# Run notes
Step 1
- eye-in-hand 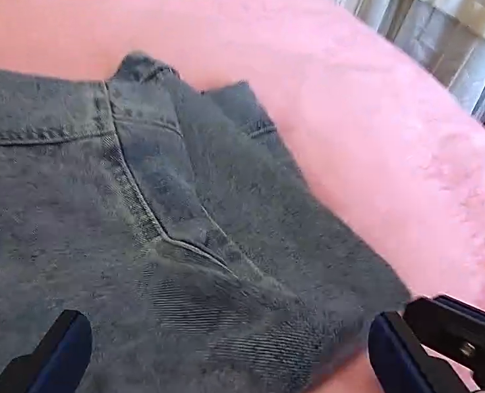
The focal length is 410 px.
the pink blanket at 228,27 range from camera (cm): 42
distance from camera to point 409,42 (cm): 90
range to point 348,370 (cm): 19
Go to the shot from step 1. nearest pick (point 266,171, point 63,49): point 266,171
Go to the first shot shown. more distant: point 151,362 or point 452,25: point 452,25
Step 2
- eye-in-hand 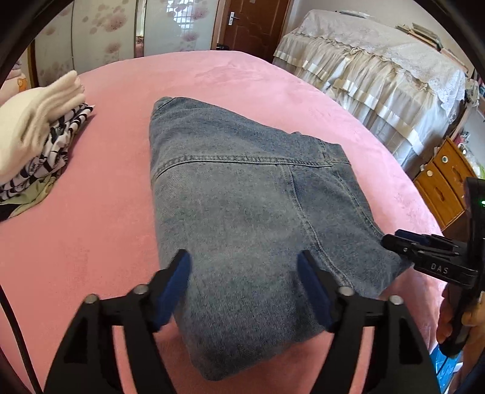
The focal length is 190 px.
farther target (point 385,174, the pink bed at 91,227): point 385,174
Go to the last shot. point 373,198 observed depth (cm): 27
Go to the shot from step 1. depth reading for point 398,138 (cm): 35
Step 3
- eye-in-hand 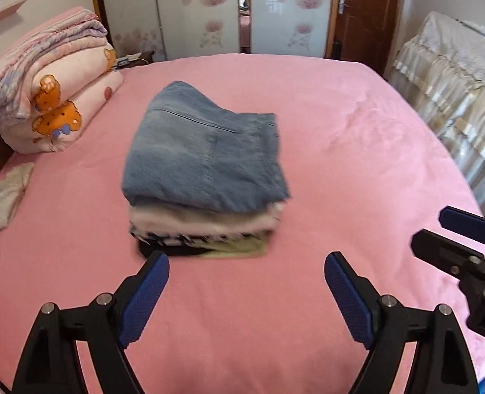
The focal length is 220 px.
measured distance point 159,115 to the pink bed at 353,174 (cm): 49
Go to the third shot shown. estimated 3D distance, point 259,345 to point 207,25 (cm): 190
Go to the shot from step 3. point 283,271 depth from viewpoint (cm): 41
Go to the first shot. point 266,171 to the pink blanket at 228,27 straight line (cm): 25
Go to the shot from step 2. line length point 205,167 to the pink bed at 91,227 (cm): 15
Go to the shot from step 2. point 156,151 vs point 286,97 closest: point 156,151
